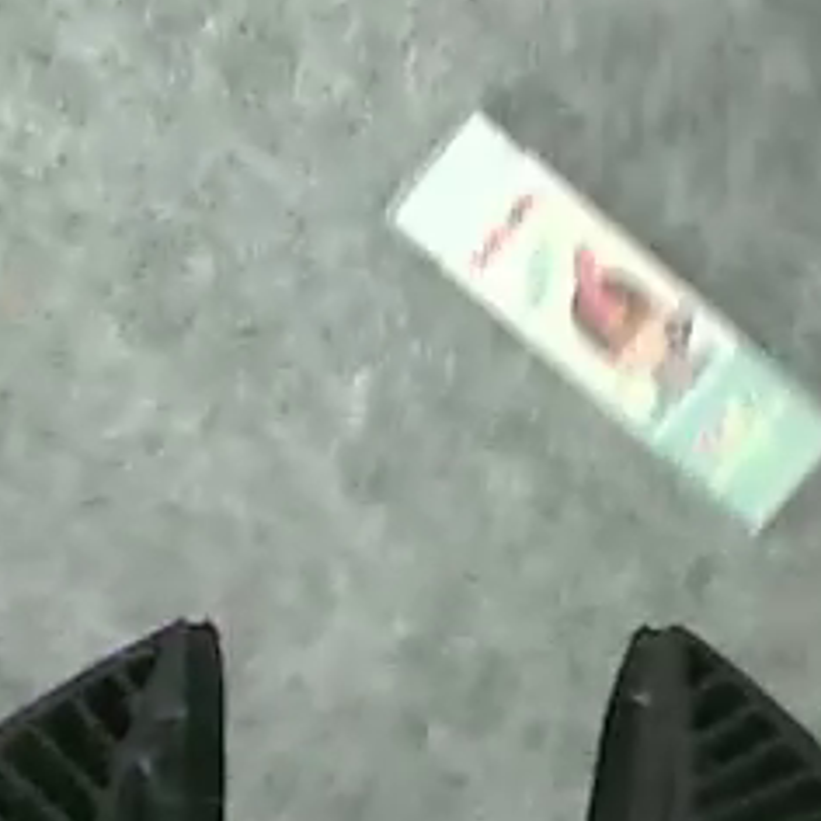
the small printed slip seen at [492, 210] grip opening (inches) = 0.7
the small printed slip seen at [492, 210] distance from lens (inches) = 7.8
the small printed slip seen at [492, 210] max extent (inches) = 2.6
